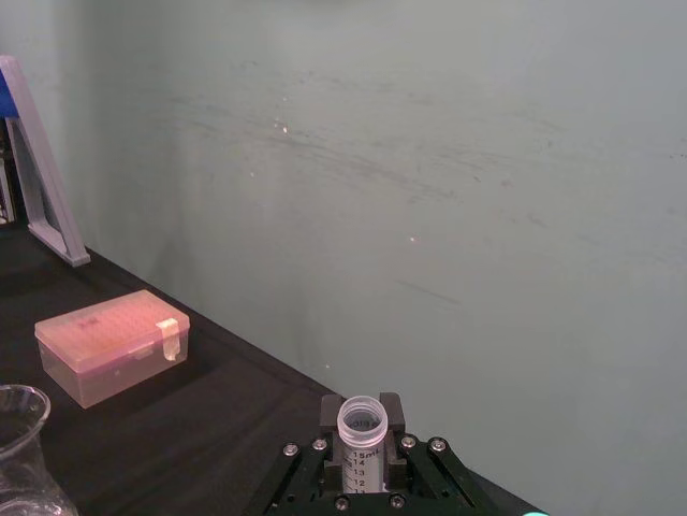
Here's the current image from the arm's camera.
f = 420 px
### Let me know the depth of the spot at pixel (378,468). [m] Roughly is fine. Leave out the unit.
0.14

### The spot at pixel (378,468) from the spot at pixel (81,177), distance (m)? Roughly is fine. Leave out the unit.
1.49

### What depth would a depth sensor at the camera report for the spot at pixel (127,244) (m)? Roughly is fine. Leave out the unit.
1.28

